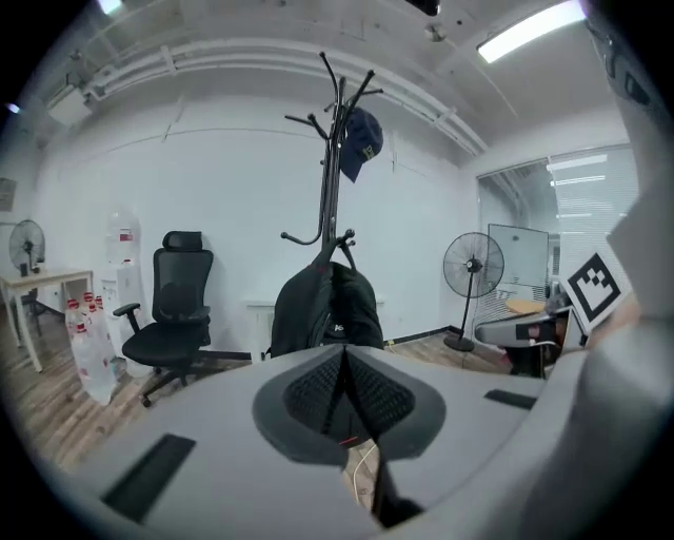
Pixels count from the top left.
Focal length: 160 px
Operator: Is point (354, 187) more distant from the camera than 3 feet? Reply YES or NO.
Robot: YES
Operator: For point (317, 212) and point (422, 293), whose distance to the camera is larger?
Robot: Point (422, 293) sits farther back.
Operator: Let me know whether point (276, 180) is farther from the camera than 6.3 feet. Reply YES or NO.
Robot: NO
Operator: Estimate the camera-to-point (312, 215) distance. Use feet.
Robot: Roughly 4.4 feet.
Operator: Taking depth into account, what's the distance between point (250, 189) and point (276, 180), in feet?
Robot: My estimate is 0.8 feet.
